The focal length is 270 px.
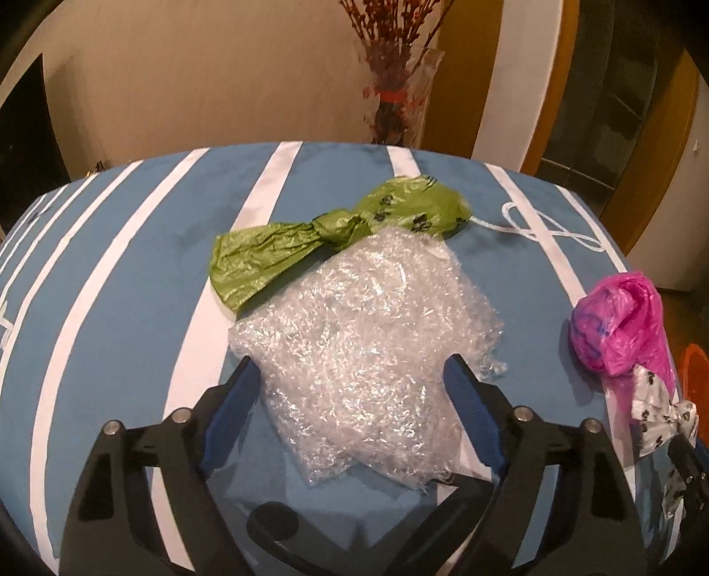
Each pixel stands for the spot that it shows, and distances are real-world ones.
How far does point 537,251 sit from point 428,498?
20.8 cm

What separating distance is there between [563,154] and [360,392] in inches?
56.51

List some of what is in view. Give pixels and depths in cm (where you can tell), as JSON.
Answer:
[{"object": "crumpled clear bubble wrap", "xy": [368, 337]}, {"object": "white cord", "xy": [550, 231]}, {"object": "knotted green paw-print bag", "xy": [337, 231], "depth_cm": 15.7}]

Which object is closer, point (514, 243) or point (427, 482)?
point (427, 482)

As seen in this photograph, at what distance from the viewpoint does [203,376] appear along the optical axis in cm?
11.6

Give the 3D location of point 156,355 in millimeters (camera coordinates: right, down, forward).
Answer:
(-109, 37, 119)

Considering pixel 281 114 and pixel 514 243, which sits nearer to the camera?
pixel 514 243

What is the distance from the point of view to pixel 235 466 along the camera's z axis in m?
0.092

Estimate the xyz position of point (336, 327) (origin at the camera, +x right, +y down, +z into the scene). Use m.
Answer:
(-0.007, 0.015, 0.105)

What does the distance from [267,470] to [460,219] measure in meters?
0.202

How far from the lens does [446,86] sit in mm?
538

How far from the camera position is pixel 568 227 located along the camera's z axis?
0.766 feet

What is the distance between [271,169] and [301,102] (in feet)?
1.708

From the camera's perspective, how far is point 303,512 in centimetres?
8.2

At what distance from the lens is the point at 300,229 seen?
0.552 ft

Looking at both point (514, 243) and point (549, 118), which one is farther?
point (549, 118)

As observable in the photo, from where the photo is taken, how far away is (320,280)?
11.5 centimetres

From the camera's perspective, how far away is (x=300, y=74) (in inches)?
21.19
